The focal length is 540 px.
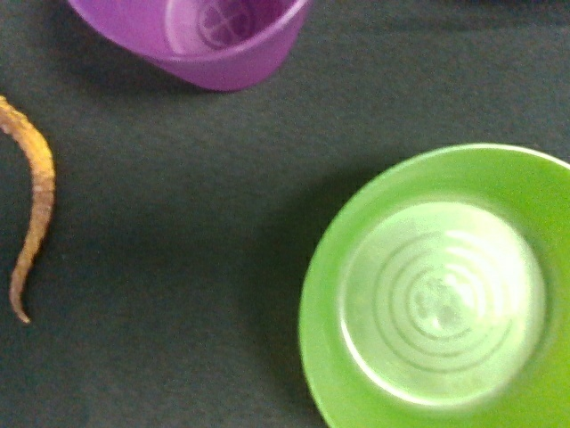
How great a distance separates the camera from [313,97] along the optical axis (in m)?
0.225

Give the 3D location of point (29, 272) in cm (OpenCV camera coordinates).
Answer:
(-10.7, 2.4, 22.9)

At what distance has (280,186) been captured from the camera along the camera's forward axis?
8.91 inches

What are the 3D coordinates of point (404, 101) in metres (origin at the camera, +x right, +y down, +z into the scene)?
(0.049, -0.047, 0.225)

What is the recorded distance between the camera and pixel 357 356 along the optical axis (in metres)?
0.223

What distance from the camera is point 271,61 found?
7.52 inches

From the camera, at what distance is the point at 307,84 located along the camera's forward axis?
225mm

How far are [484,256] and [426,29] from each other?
0.315ft

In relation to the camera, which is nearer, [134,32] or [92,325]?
[134,32]

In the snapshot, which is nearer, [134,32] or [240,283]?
[134,32]

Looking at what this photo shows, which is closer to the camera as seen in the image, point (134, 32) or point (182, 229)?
point (134, 32)

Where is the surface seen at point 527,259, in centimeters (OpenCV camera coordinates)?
(9.8, 1.8, 22.2)

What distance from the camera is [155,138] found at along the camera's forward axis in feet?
0.745

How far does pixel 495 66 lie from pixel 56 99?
7.16 inches

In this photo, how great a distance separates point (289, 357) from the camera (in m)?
0.227

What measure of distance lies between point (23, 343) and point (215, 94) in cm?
13.2

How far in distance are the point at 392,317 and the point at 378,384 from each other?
0.091 ft

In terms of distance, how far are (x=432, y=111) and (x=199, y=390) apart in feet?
0.495

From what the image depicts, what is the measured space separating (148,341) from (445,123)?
153 millimetres

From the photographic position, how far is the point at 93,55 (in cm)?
22.7

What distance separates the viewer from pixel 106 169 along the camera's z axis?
22.8cm
